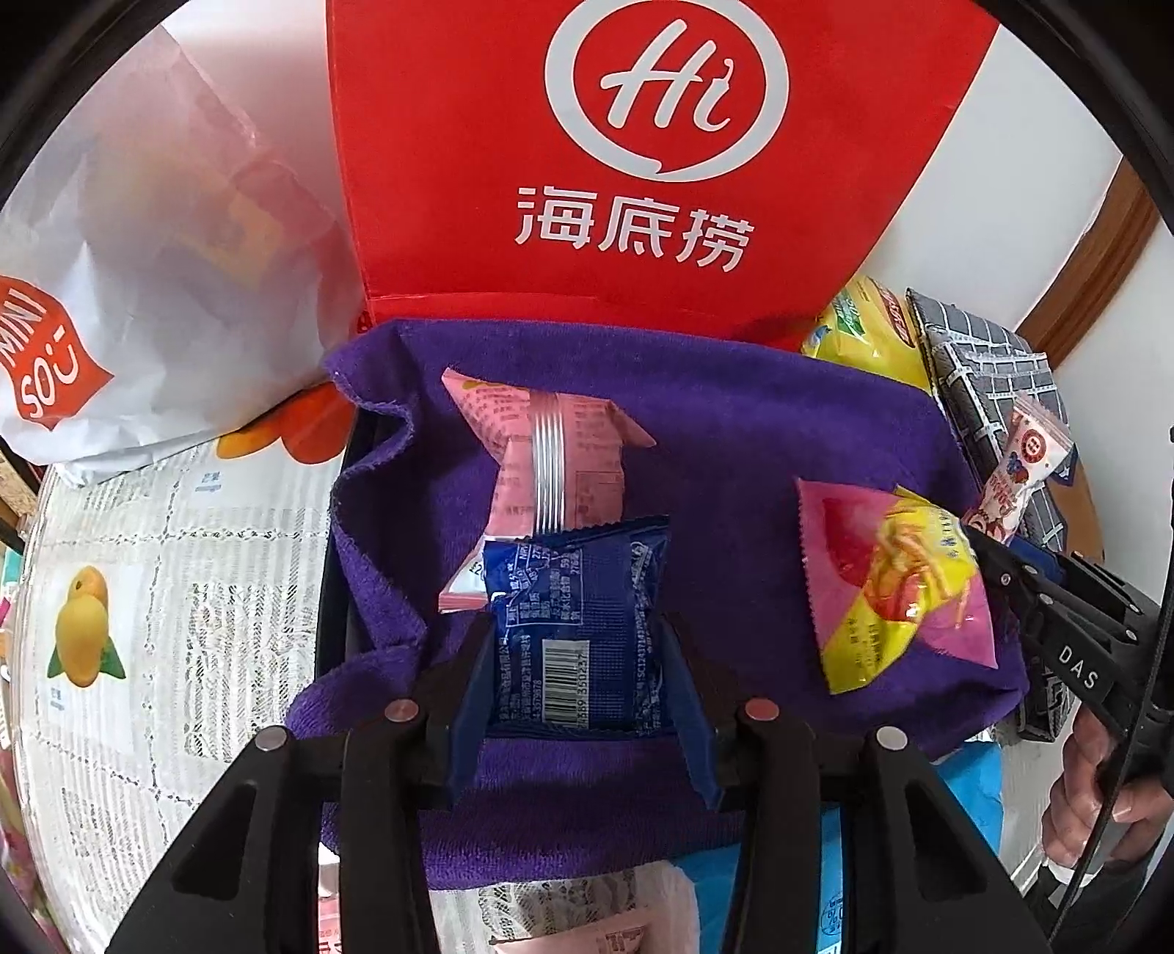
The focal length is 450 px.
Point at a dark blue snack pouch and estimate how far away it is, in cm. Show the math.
Position in the image: (572, 597)
Edges: (496, 632), (652, 626)
Apparent size = sqrt((652 - 496)^2 + (632 - 626)^2) = 156 px
Actual size: about 3.8 cm
Depth = focal length * actual size / apparent size = 450 * 3.8 / 156 = 11.0 cm
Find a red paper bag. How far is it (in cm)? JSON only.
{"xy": [698, 166], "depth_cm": 12.6}
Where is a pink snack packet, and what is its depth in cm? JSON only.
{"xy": [596, 428], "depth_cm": 12.9}
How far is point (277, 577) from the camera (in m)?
0.156
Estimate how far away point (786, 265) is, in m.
0.164
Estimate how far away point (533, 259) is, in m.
0.163
